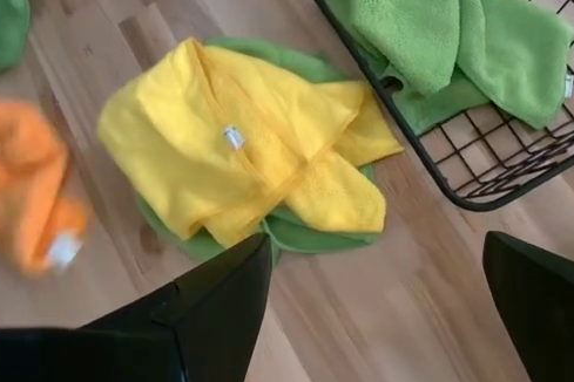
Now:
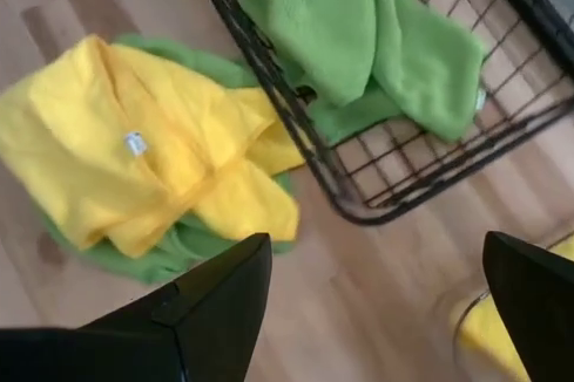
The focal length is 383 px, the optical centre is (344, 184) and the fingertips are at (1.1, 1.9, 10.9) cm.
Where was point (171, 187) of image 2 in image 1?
[267, 179]
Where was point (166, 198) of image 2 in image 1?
[262, 190]
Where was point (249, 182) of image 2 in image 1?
[337, 174]
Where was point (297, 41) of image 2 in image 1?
[381, 33]
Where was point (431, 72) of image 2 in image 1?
[516, 58]
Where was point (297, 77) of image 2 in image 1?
[382, 69]
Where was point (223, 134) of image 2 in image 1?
[311, 127]
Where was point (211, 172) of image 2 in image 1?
[304, 164]
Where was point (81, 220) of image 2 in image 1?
[183, 212]
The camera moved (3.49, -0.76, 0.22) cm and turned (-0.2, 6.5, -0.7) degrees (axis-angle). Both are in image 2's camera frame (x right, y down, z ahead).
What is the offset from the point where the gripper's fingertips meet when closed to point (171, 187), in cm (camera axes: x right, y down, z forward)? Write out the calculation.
Match in image 1: (267, 179)
Lens distortion: small
Without the rotation = (267, 179) rotated by (0.2, -6.5, 0.7) degrees = (221, 176)
Disparity in x = 221 - 171 = 50 px
Pixels from centre = 221 - 344 = -123 px
Depth = (focal length * move right - pixels from centre * move ahead) / disparity = (383 * 3.49 - (-123) * 0.22) / 50 = (1336.67 - (-27.06)) / 50 = 1363.73 / 50 = 27.3 cm
Right of the camera = (x - centre x) * depth / focal length = (171 - 344) * 27.3 / 383 = -12.3 cm
Down from the camera = (y - centre y) * depth / focal length = (187 - 184) * 27.3 / 383 = 0.2 cm
Offset = (right, down, depth) - fingertips = (-12.3, 0.2, 27.3) - (1.1, 1.9, 10.9) = (-13.4, -1.7, 16.4) cm
Is that point where the fingertips would close? no
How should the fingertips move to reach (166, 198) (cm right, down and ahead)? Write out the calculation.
Match in image 1: (262, 190)
Lens distortion: small
Without the rotation = (262, 190) rotated by (0.2, -6.5, 0.7) degrees = (215, 188)
Disparity in x = 215 - 166 = 49 px
Pixels from centre = 215 - 344 = -129 px
Depth = (focal length * move right - pixels from centre * move ahead) / disparity = (383 * 3.49 - (-129) * 0.22) / 49 = (1336.67 - (-28.38)) / 49 = 1365.05 / 49 = 27.9 cm
Right of the camera = (x - centre x) * depth / focal length = (166 - 344) * 27.9 / 383 = -13.0 cm
Down from the camera = (y - centre y) * depth / focal length = (198 - 184) * 27.9 / 383 = 1.0 cm
Offset = (right, down, depth) - fingertips = (-13.0, 1.0, 27.9) - (1.1, 1.9, 10.9) = (-14.1, -0.9, 17.0) cm
Is that point where the fingertips would close? no
